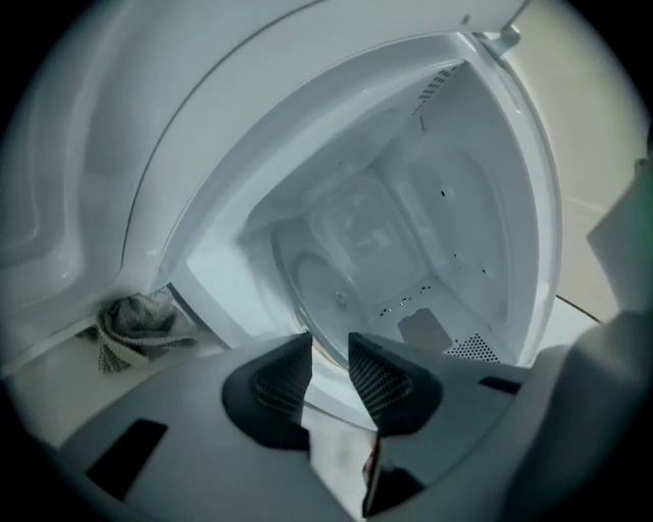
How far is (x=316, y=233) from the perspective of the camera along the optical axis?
0.303m

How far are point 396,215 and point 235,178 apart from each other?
0.971 feet

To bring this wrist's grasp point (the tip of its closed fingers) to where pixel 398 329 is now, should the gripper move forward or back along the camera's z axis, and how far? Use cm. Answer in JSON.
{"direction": "forward", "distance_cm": 14.7}

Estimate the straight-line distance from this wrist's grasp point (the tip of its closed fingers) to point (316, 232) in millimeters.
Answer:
225

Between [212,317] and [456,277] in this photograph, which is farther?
[456,277]

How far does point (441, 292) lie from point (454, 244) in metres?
0.121

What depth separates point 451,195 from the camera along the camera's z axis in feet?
0.461

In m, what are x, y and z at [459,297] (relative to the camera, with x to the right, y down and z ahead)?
(0.236, 0.064, 0.224)

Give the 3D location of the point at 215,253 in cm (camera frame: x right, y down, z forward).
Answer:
(-7.2, -0.5, 8.6)

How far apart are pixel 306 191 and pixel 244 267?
6.44 inches

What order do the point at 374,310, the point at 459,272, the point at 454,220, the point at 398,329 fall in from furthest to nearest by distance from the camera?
1. the point at 374,310
2. the point at 398,329
3. the point at 459,272
4. the point at 454,220

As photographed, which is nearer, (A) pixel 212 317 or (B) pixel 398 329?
(A) pixel 212 317

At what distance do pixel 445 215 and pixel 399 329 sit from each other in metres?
0.207

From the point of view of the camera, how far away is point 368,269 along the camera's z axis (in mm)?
326

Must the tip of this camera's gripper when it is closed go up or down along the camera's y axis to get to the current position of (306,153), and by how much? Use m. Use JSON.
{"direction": "up", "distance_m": 0.101}

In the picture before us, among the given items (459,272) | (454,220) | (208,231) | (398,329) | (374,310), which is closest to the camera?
(208,231)

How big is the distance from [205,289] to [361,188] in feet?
0.939

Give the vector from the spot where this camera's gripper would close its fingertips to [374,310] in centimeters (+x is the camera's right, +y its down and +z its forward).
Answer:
(9.9, 5.8, 22.3)

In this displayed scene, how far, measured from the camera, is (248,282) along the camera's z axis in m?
0.107

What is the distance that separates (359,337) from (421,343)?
0.643 feet

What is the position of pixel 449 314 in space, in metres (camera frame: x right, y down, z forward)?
(0.209, 0.091, 0.218)

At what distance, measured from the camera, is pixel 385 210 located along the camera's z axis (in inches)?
11.14

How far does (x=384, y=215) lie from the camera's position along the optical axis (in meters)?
0.287

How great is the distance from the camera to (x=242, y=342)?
8.4 cm

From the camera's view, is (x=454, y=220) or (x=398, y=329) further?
(x=398, y=329)

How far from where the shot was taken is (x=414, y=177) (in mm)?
178

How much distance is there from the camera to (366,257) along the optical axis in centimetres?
31.8
